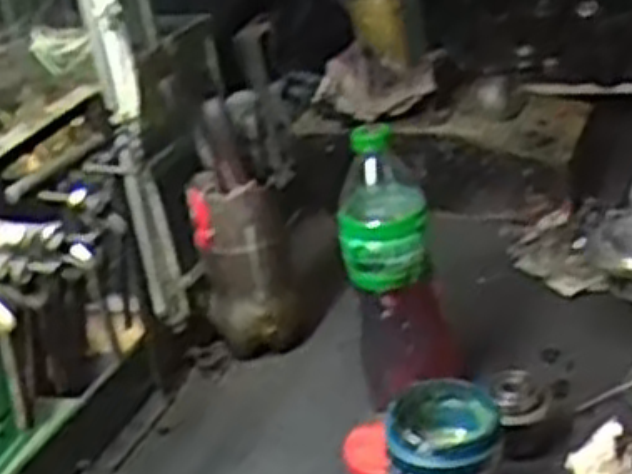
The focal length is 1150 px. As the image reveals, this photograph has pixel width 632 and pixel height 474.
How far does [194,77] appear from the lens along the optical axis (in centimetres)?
149.8

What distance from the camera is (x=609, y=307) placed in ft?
3.892

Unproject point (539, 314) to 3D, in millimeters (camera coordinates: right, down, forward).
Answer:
(240, 83, 1217)

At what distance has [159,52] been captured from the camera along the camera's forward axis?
4.269ft

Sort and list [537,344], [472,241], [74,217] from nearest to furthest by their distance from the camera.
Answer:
[74,217], [537,344], [472,241]

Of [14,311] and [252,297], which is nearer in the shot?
[14,311]

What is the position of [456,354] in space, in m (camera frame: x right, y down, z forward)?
(0.132, 0.111, 1.070)

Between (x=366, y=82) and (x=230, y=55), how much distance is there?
26.7 centimetres

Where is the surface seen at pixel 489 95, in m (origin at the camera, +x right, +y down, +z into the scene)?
(0.225, -0.183, 1.477)

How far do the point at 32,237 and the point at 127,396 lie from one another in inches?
12.57

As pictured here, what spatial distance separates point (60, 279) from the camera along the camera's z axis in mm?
830

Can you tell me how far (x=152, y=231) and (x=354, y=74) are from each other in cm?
42.1

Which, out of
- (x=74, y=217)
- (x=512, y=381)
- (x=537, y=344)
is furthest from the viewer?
(x=537, y=344)

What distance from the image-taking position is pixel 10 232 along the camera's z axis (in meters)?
0.856

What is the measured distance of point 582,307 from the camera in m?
1.218

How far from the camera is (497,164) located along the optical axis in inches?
56.55

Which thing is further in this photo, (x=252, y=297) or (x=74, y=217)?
(x=252, y=297)

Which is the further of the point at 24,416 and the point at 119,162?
the point at 119,162

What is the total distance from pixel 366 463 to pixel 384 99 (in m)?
0.578

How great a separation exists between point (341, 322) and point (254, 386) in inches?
4.43

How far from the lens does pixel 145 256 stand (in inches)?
45.60

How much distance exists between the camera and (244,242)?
3.774 ft

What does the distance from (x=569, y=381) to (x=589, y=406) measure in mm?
32
